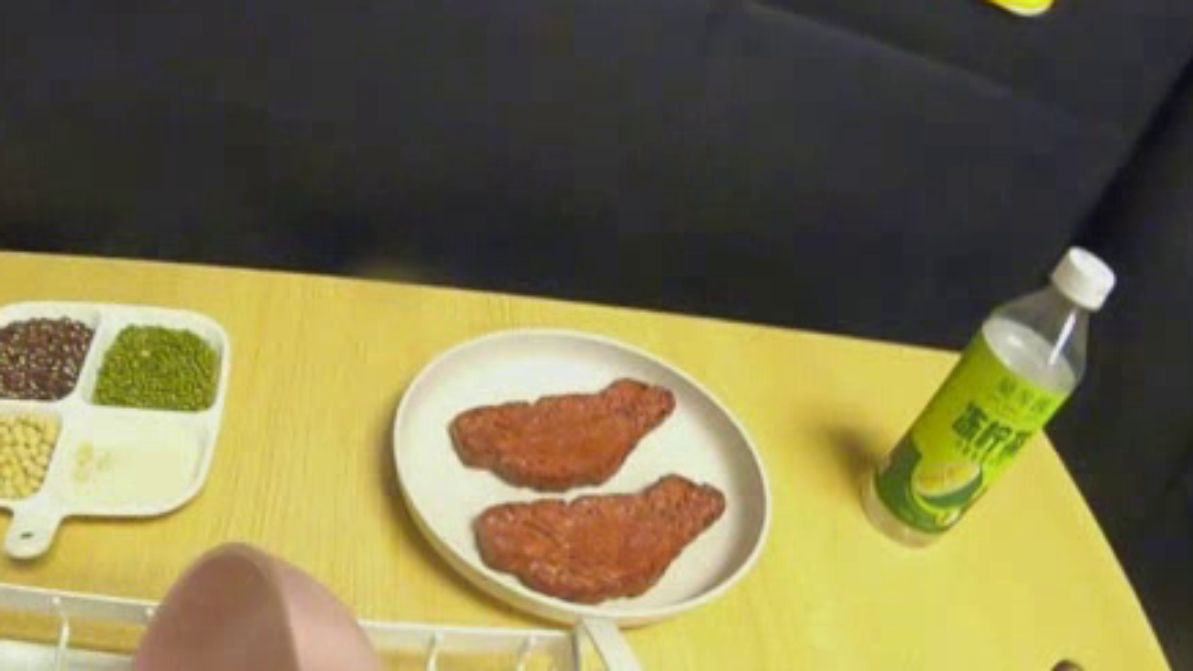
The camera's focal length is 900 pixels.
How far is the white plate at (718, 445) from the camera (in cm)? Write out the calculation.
Real span ≈ 20.3 cm
Edges: (404, 396), (756, 561)
Span in pixels = √((756 - 404)² + (561 - 396)²) = 389 px
Distance = focal length · real span / span in pixels = 900 · 20.3 / 389 = 47.0 cm
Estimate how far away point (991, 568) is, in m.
0.461
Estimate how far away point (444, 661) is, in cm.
36.3
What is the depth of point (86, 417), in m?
0.417
